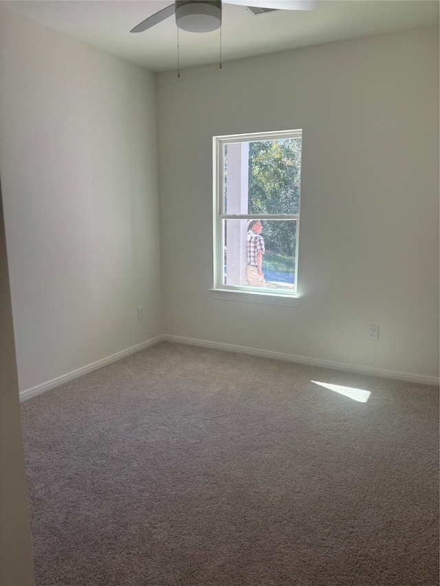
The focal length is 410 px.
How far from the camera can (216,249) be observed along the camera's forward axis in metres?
4.12

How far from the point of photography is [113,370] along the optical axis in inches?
144

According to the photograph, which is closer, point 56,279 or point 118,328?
point 56,279

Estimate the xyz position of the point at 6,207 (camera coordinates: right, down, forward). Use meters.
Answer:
(-1.47, -0.59, 2.80)

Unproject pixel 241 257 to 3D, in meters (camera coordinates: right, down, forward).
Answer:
(0.22, -0.35, 4.06)

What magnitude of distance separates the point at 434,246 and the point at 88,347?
2.99m

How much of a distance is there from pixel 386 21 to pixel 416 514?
313 cm

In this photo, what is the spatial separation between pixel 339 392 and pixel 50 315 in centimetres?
235

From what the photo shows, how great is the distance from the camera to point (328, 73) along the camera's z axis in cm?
332

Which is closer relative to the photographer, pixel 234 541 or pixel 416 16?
pixel 234 541

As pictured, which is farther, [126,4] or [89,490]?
[126,4]

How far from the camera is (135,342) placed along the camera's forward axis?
4.16 m

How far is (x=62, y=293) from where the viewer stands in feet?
10.8

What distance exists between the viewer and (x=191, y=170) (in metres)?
4.07

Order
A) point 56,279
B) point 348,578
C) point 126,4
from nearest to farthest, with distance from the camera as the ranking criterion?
point 348,578 < point 126,4 < point 56,279

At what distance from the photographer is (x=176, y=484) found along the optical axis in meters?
2.10

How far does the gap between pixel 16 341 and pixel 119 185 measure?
65.8 inches

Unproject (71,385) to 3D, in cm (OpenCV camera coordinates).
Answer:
(-122, 76, 334)

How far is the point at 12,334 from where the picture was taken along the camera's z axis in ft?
2.78

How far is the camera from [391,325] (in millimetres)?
3395

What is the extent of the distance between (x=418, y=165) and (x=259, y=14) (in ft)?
5.22

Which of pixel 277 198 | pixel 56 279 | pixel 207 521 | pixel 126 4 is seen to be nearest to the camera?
pixel 207 521

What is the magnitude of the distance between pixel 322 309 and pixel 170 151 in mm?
2191
